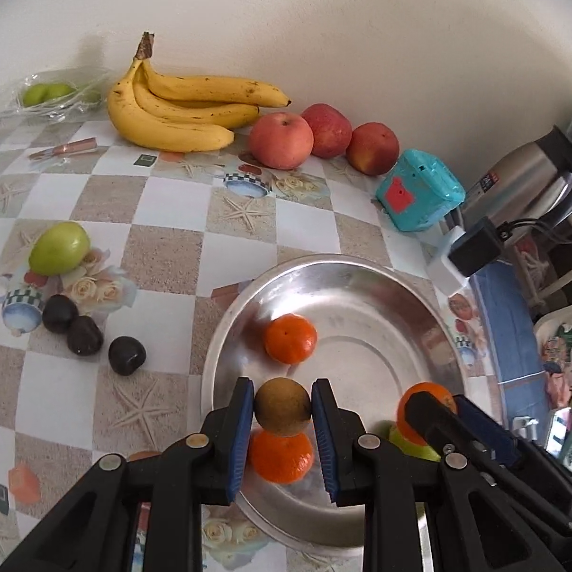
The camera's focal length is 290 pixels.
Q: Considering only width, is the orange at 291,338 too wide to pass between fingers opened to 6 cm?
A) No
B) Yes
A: A
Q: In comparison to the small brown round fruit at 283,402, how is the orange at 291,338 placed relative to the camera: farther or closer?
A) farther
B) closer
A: A
